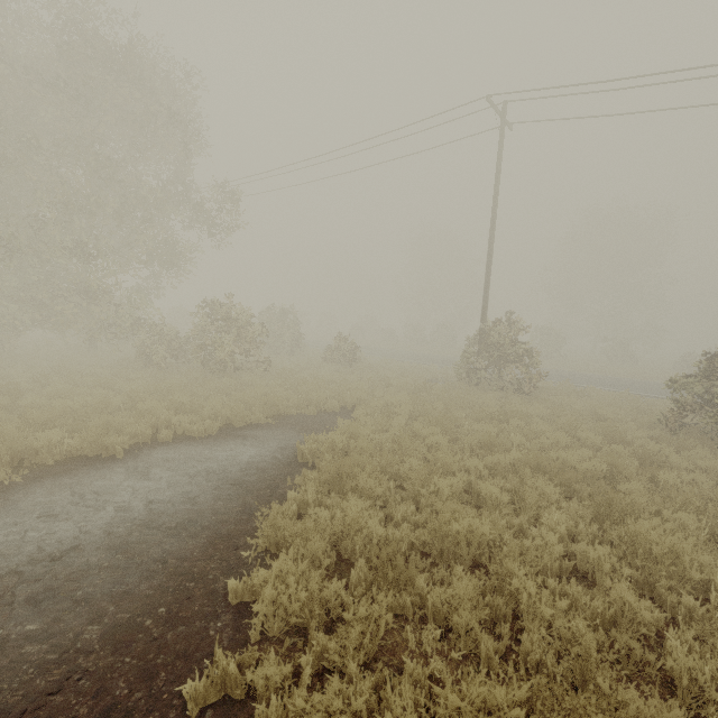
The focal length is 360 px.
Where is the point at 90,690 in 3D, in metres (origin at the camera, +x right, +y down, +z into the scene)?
(-2.24, 2.76, 2.99)

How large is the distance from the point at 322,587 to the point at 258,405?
25.8ft

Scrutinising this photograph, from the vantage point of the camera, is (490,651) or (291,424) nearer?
(490,651)

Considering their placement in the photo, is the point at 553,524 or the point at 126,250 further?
the point at 126,250

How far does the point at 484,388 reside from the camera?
1658cm

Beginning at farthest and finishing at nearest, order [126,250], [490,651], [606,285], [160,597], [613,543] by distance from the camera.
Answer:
[606,285], [126,250], [613,543], [160,597], [490,651]

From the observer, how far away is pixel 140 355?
1491cm

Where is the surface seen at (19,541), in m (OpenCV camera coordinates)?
(-4.54, 2.44, 4.80)

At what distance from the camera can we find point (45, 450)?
6898 mm

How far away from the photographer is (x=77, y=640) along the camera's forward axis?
11.3ft

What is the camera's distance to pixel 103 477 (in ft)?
21.8

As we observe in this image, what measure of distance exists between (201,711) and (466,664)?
235 cm

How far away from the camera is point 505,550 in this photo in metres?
4.73

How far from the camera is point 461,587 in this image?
3.68 meters

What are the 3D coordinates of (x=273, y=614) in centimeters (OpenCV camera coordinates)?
(-87, 260, 365)

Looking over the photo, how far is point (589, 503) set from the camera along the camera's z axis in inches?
227

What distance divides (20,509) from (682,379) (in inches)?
623

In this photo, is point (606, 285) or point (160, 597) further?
point (606, 285)

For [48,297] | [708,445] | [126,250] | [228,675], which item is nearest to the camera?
[228,675]

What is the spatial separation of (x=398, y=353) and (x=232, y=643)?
84.3 feet

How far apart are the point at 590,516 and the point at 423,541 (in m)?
2.83

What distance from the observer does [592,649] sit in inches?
125
